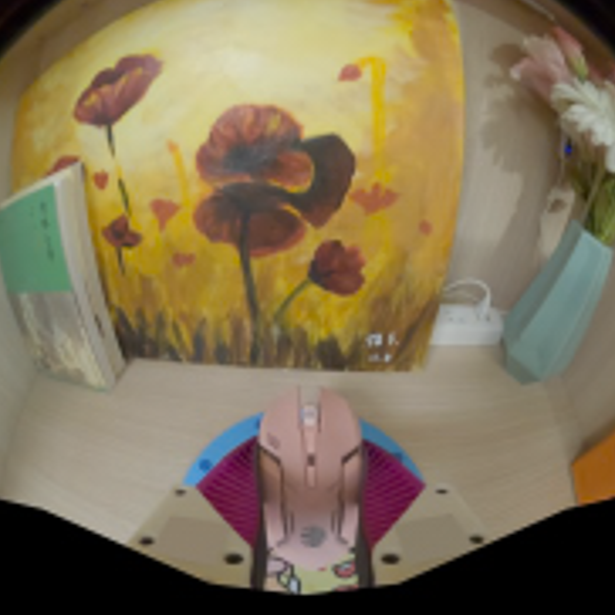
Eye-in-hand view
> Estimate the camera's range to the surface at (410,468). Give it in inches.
Approximately 9 inches.
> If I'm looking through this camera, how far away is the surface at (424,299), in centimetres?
Approximately 24 centimetres.
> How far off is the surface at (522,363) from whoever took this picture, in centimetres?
Approximately 26 centimetres.
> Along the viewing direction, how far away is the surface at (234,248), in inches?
Approximately 9 inches.
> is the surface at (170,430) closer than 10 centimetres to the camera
No.
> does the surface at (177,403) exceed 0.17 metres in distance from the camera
Yes.
